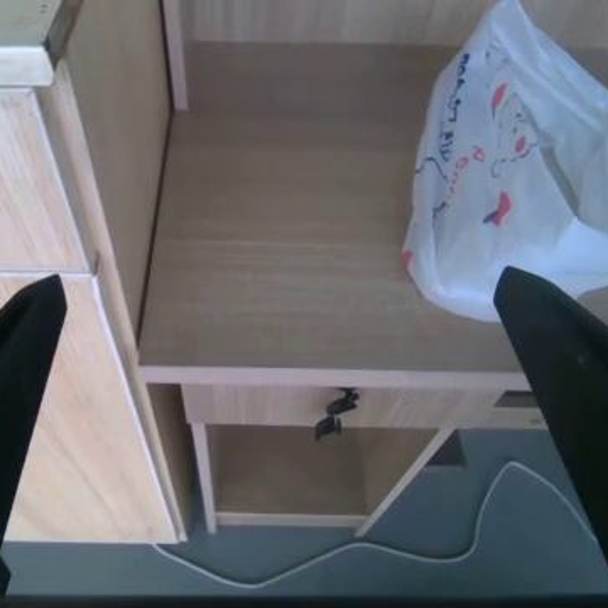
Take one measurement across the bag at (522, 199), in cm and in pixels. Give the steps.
Actual size ~ 22.4 cm
Opposite edges: (429, 106), (607, 284)
Size in pixels = sqrt((607 - 429)**2 + (284 - 106)**2) = 252 px
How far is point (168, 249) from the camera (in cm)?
51.5
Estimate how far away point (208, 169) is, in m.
0.575
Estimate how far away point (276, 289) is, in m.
0.491
